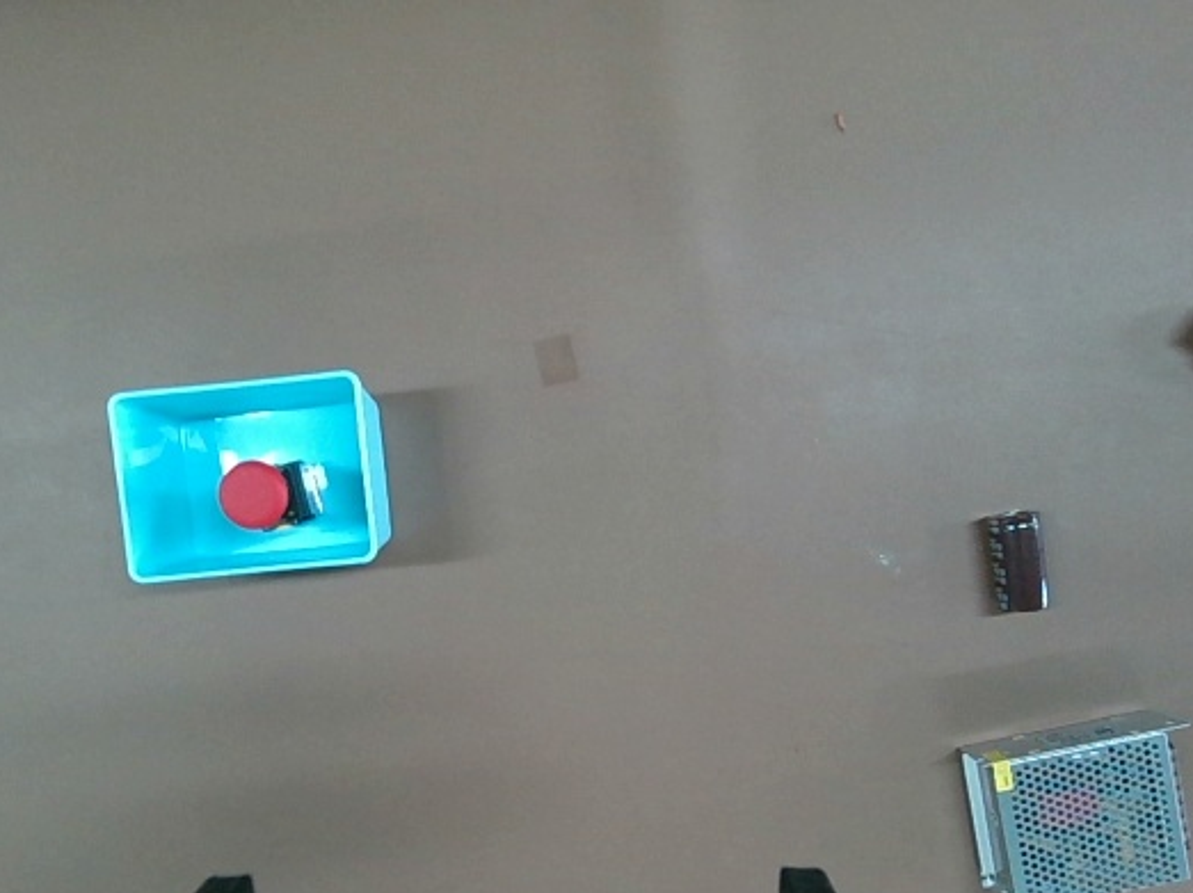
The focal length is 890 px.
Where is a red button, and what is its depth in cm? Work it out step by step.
Location: (254, 489)
Edges: (220, 495), (289, 495)
Size in the image = 289 − 220 = 69 px
Physical size ≈ 3.8 cm
Distance = focal length × physical size ÷ size in the image = 890 × 3.8 ÷ 69 = 49.0 cm
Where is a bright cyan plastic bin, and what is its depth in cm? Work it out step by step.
Location: (177, 439)
Edges: (120, 490), (381, 464)
Size in the image = √((381 − 120)² + (490 − 464)²) = 262 px
Physical size ≈ 15.0 cm
Distance = focal length × physical size ÷ size in the image = 890 × 15.0 ÷ 262 = 51.0 cm
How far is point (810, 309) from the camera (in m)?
0.560
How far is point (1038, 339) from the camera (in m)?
0.560
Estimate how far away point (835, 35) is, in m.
0.547
